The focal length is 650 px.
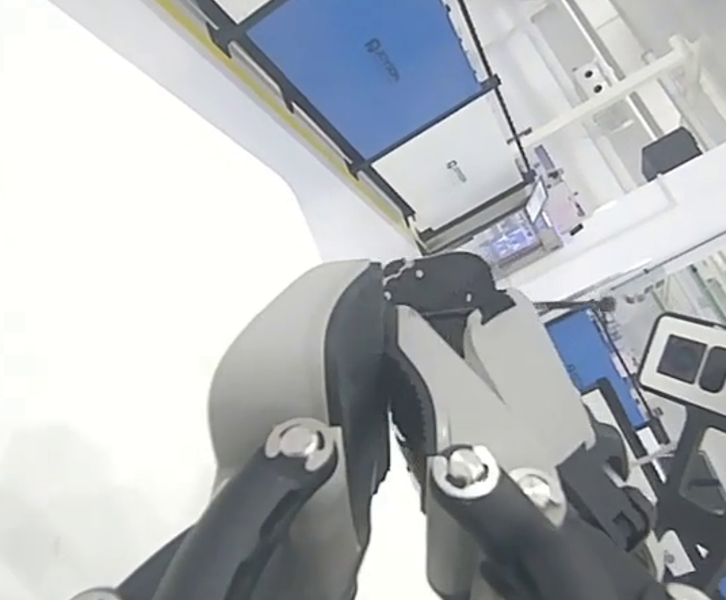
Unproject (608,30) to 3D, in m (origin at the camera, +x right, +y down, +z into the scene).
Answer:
(2.262, -2.474, 5.538)

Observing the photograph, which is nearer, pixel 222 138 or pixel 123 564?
pixel 123 564

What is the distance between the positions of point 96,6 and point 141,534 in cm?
195.8

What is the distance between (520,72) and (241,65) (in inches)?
144.81

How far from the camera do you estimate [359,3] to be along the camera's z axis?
260.2cm

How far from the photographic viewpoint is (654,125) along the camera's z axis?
542.6 cm

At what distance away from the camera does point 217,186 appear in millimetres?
565

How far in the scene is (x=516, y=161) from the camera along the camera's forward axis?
396.5cm

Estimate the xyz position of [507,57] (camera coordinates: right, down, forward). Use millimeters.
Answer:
(1360, -2271, 5688)

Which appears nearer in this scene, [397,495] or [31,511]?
[31,511]

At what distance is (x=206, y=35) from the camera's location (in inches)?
98.97

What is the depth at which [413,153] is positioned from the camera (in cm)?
363.9

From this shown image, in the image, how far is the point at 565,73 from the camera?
5569mm

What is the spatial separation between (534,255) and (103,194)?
13.928ft

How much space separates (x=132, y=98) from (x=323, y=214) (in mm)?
2373

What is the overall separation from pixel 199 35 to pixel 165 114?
2179mm

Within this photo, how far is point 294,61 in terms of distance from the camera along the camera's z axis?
9.219ft

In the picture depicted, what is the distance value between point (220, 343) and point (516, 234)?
13.668ft

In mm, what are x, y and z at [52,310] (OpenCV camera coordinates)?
(-162, 6, 322)

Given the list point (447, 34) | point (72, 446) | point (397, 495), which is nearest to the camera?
point (72, 446)

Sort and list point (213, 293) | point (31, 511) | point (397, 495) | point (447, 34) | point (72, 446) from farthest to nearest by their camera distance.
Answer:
point (447, 34) > point (397, 495) > point (213, 293) > point (72, 446) > point (31, 511)

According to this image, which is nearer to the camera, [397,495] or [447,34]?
[397,495]

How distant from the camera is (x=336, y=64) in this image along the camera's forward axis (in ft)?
9.436
